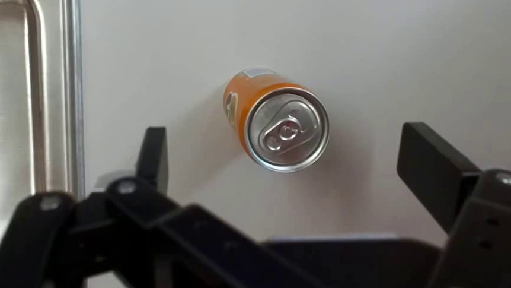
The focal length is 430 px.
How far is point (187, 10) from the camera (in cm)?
34.9
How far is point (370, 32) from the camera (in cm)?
36.2
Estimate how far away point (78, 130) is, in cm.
35.7
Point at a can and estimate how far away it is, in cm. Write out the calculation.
Position in the image: (275, 113)
Endpoints: (254, 160), (293, 82)
Span in the image = sqrt((293 - 254)**2 + (160 - 82)**2) = 87 px
Physical span ~ 5.2 cm
Distance = focal length * physical span / span in the image = 430 * 5.2 / 87 = 25.7 cm
